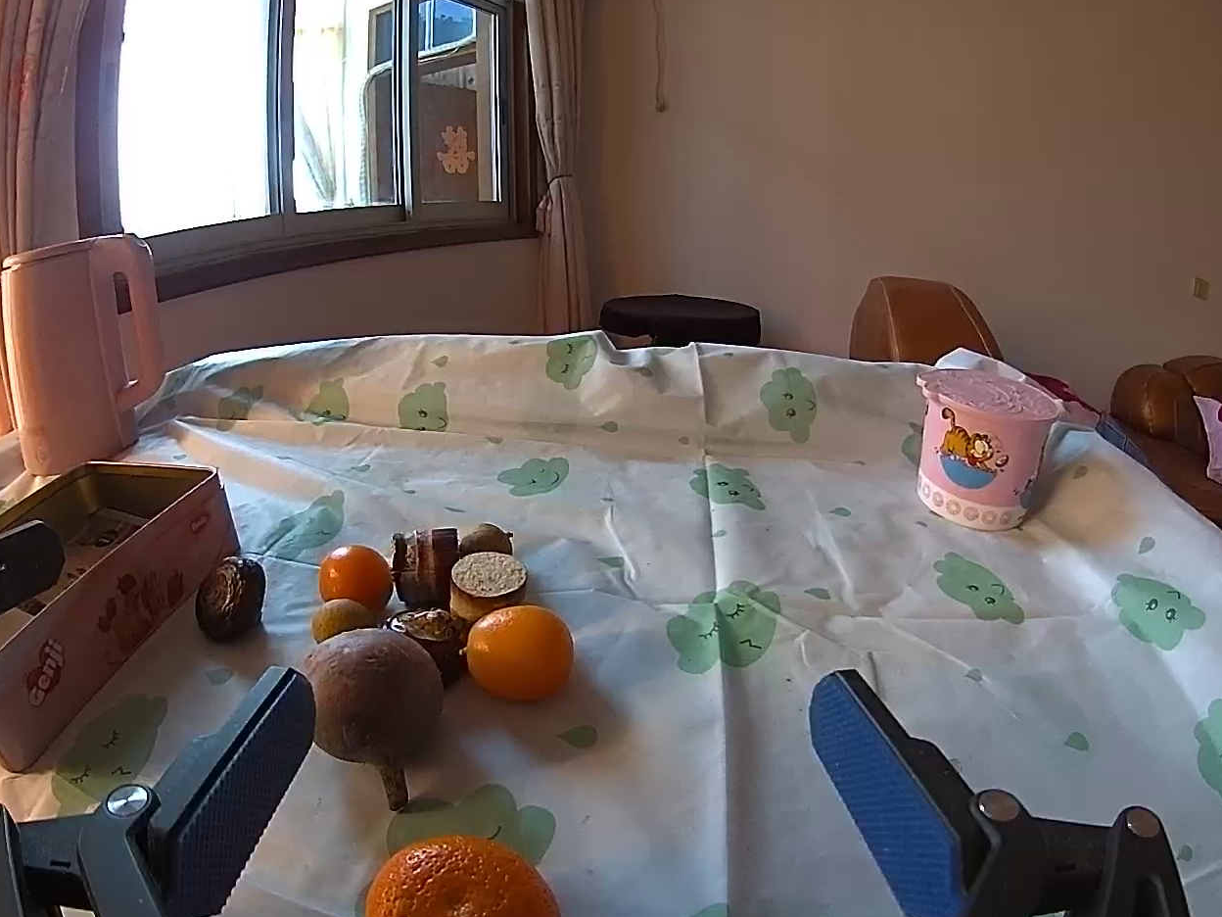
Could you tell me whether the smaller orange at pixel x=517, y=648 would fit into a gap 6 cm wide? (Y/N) Y
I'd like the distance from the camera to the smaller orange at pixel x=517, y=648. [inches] 8.2
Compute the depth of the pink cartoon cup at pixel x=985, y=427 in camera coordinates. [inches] 11.6
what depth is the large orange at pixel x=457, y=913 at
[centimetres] 11.0
